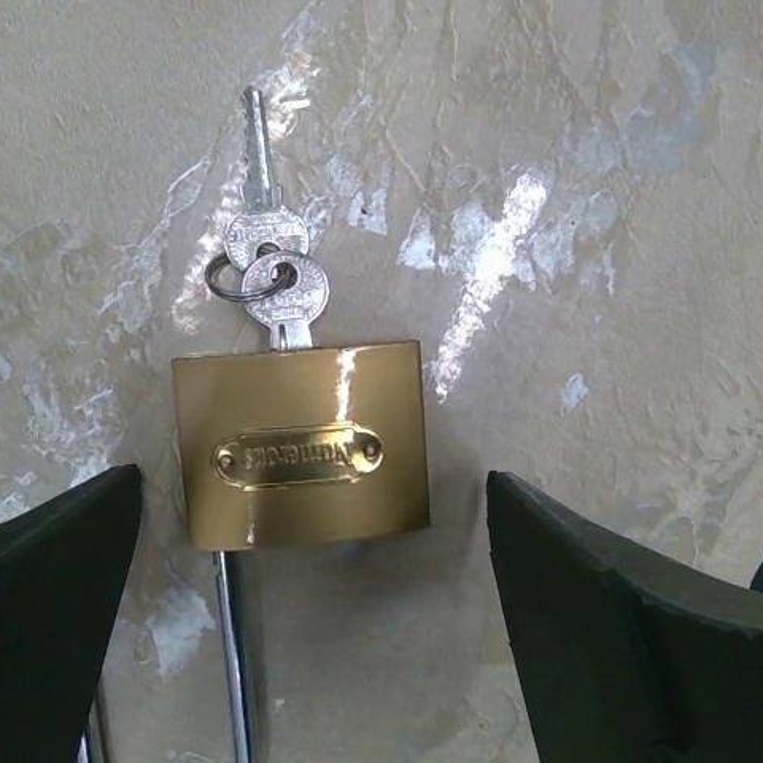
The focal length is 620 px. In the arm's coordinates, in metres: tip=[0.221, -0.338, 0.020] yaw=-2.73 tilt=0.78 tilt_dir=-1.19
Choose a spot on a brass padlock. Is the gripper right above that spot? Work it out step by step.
Brass padlock: pixel (305, 452)
Spot straight below the gripper: (311, 488)
Offset right in the picture ≈ -0.002 m
Offset up in the picture ≈ 0.011 m
Picture right, in the arm's axes = (cos(yaw), sin(yaw)) = (cos(-2.73), sin(-2.73)) = (-0.916, -0.400)
Picture up, in the arm's axes = (-sin(yaw), cos(yaw)) = (0.400, -0.916)
Move = offset right × picture right + offset up × picture up = -0.002 × (-0.916, -0.400) + 0.011 × (0.400, -0.916) = (0.006, -0.009) m
New position = tip + move = (0.221, -0.338) + (0.006, -0.009) = (0.227, -0.347) m
Distance to move = √(0.006² + (-0.009)²) = 0.011 m
Lined up (within 0.02 m)? 0.011 < 0.02, so yes
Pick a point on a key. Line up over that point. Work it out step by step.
Key: pixel (266, 223)
Spot straight below the gripper: (311, 488)
Offset right in the picture ≈ -0.012 m
Offset up in the picture ≈ 0.063 m
Picture right, in the arm's axes = (cos(yaw), sin(yaw)) = (cos(-2.73), sin(-2.73)) = (-0.916, -0.400)
Picture up, in the arm's axes = (-sin(yaw), cos(yaw)) = (0.400, -0.916)
Move = offset right × picture right + offset up × picture up = -0.012 × (-0.916, -0.400) + 0.063 × (0.400, -0.916) = (0.036, -0.053) m
New position = tip + move = (0.221, -0.338) + (0.036, -0.053) = (0.257, -0.391) m
Distance to move = √(0.036² + (-0.053)²) = 0.064 m
Lined up already (within 0.02 m)? 0.064 ≥ 0.02, so no
